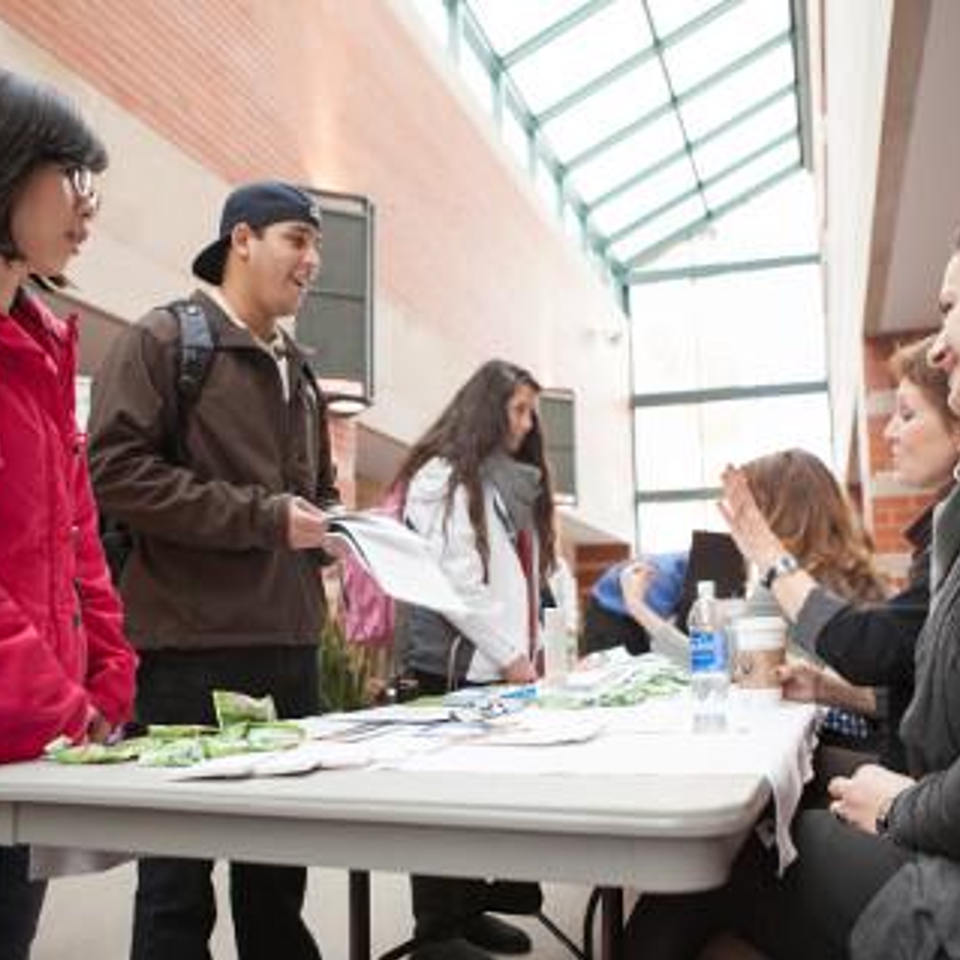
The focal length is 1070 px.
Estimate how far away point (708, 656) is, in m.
1.792
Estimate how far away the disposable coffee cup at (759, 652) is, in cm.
202.0
